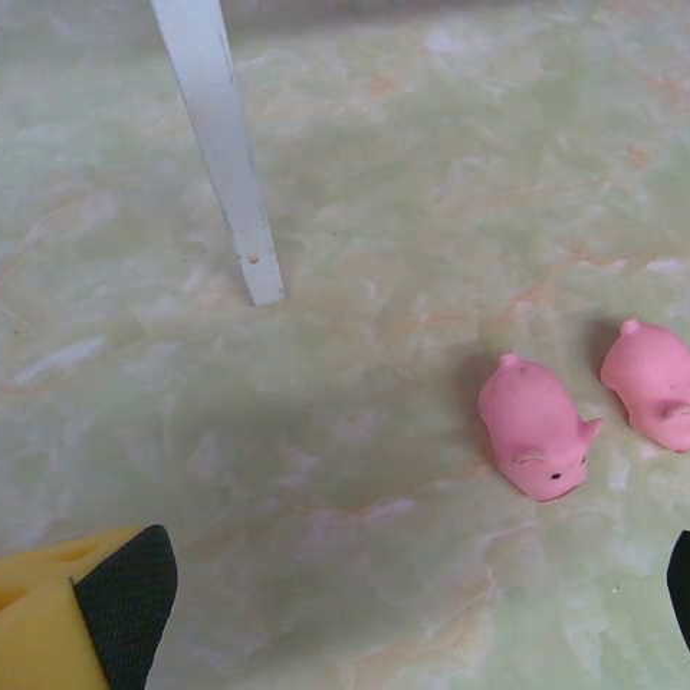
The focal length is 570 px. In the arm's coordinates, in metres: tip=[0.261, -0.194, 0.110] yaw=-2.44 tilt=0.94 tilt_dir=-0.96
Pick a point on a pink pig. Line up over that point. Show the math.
Pink pig: pixel (539, 434)
Spot straight below the gripper: (384, 558)
Error right in the picture: about 0.045 m
Error up in the picture: about 0.036 m
Picture right, in the arm's axes = (cos(yaw), sin(yaw)) = (cos(-2.44), sin(-2.44)) = (-0.764, -0.645)
Picture up, in the arm's axes = (-sin(yaw), cos(yaw)) = (0.645, -0.764)
Move = error right * picture right + error up * picture up = 0.045 * (-0.764, -0.645) + 0.036 * (0.645, -0.764) = (-0.011, -0.057) m
Target = tip + move = (0.261, -0.194) + (-0.011, -0.057) = (0.250, -0.251) m
Distance to move = sqrt((-0.011)^2 + (-0.057)^2) = 0.058 m
Lined up before the move (within 0.02 m)? 0.058 >= 0.02, so no
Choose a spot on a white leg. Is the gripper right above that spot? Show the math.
White leg: pixel (191, 25)
Spot straight below the gripper: (384, 558)
Error right in the picture: about -0.049 m
Error up in the picture: about 0.085 m
Picture right, in the arm's axes = (cos(yaw), sin(yaw)) = (cos(-2.44), sin(-2.44)) = (-0.764, -0.645)
Picture up, in the arm's axes = (-sin(yaw), cos(yaw)) = (0.645, -0.764)
Move = error right * picture right + error up * picture up = -0.049 * (-0.764, -0.645) + 0.085 * (0.645, -0.764) = (0.092, -0.033) m
Target = tip + move = (0.261, -0.194) + (0.092, -0.033) = (0.353, -0.227) m
Distance to move = sqrt(0.092^2 + (-0.033)^2) = 0.098 m
Lined up (within 0.02 m)? 0.098 >= 0.02, so no
